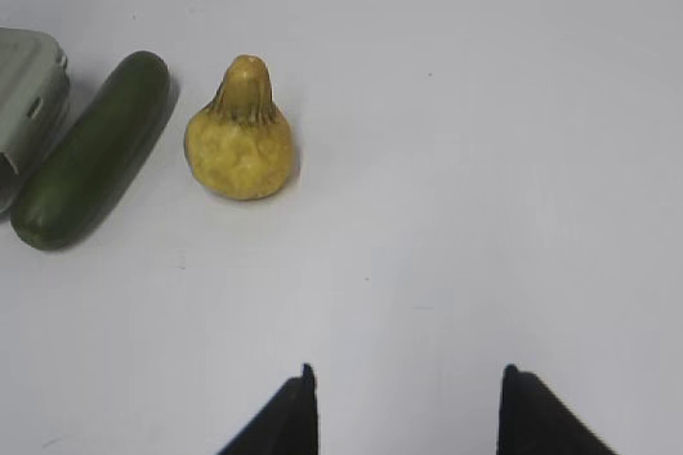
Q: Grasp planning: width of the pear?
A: Around 0.064 m across.
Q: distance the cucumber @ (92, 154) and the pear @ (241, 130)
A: Estimated: 0.097 m.
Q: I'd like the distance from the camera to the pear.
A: Roughly 0.384 m.
